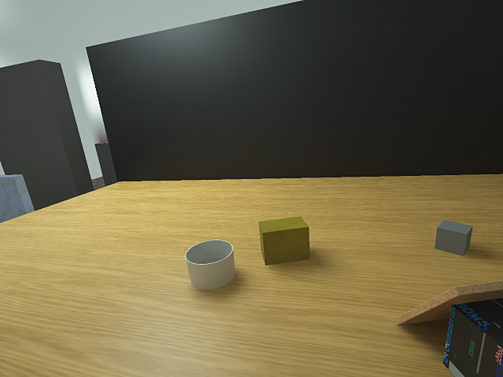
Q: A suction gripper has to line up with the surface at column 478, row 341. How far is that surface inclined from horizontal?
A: 90°
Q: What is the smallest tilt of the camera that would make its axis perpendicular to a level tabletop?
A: 74°
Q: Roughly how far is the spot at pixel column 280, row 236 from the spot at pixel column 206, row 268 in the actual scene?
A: 12.2 cm
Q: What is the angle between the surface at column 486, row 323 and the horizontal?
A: 0°
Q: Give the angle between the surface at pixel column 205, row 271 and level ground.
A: 89°
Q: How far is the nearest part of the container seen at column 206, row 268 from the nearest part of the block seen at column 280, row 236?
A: 4.7 cm
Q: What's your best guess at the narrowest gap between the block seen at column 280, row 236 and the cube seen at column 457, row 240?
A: 20.0 cm
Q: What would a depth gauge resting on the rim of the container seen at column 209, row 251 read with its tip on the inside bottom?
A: 3.4 cm
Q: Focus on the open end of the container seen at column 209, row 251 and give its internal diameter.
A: 6.9 cm
